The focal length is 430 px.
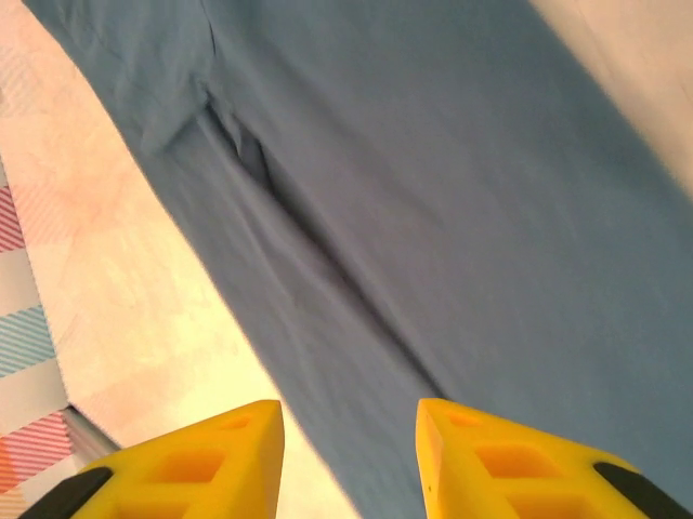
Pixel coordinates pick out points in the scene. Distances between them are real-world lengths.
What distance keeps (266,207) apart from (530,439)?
0.190 m

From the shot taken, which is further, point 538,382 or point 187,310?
point 187,310

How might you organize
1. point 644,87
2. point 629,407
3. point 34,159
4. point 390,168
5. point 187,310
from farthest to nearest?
point 34,159
point 187,310
point 390,168
point 629,407
point 644,87

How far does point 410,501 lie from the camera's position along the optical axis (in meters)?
0.226

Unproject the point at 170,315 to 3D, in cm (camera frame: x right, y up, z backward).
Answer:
(-13.7, -4.4, -34.1)

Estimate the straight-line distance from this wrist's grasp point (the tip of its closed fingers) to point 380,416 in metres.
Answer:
0.140

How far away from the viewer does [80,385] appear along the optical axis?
1.821ft

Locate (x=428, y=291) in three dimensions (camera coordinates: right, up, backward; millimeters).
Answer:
(38, -13, -184)

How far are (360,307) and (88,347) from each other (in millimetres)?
424

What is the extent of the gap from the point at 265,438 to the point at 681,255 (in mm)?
130

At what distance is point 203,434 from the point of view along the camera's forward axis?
0.243 ft

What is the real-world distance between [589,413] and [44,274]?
0.591 meters

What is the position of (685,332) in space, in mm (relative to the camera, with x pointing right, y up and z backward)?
(107, -22, -130)

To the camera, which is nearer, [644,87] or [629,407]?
[644,87]

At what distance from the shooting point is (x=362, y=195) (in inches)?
7.58

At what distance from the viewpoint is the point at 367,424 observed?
0.231m

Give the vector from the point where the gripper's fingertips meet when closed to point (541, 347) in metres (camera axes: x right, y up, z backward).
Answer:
(0.074, 0.002, -0.067)

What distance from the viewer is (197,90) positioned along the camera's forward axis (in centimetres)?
24.6

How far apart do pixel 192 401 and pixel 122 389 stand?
0.150 metres

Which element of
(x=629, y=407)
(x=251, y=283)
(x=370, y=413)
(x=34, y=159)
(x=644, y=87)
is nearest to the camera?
(x=644, y=87)

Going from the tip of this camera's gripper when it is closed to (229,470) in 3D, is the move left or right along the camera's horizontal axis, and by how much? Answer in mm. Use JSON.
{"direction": "left", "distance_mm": 18}

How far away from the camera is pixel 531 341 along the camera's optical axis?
16.2 cm

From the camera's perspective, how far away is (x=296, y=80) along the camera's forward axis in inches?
7.82

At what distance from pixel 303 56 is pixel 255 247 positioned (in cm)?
10.8

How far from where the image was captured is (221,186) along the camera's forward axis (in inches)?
10.05

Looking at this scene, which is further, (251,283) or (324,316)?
(251,283)

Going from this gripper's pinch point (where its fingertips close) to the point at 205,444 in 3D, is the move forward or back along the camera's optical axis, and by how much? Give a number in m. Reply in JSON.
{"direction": "back", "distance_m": 0.022}
